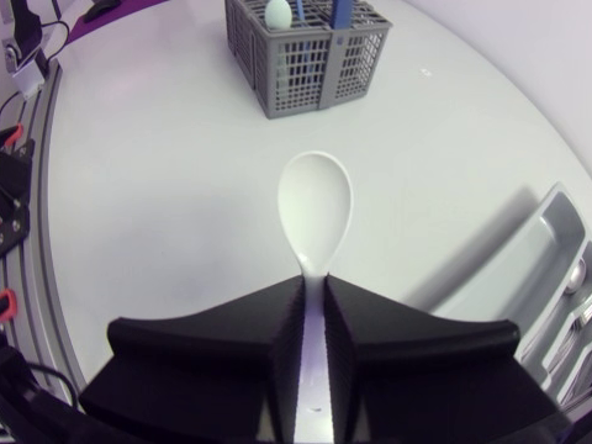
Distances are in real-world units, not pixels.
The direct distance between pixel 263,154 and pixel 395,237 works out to 6 inches.
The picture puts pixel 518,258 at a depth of 10 inches.
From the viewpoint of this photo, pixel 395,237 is 11 inches away.
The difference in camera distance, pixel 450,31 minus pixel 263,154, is 8 inches.
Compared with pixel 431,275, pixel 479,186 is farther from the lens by 2 inches.
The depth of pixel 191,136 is 12 inches.
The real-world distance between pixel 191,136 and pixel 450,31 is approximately 26 inches.
